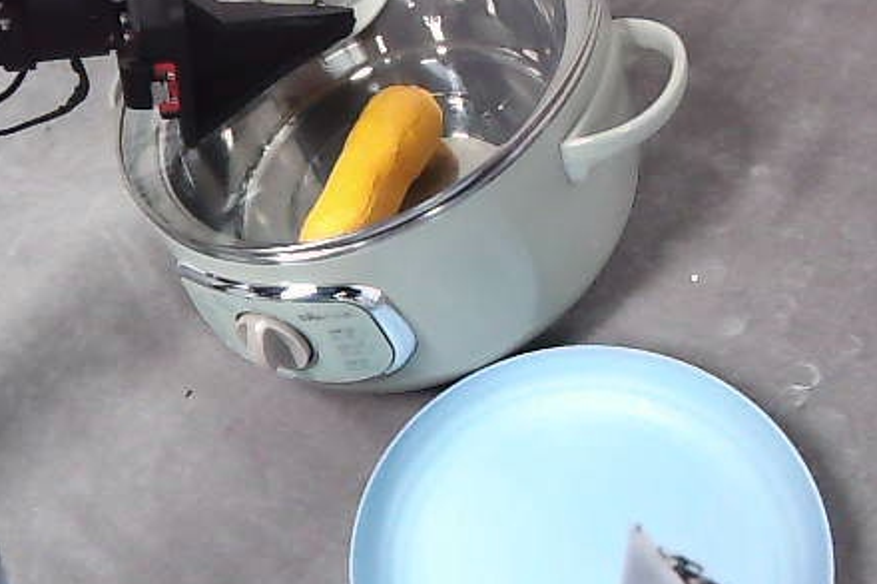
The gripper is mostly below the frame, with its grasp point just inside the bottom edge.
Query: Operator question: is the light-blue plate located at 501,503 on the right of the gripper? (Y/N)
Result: Y.
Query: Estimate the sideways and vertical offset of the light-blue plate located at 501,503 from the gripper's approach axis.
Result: 9 cm right, 13 cm down.
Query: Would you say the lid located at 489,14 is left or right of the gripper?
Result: Right.
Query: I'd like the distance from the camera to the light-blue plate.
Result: 43 cm.
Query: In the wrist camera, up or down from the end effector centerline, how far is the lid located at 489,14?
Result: 9 cm up.
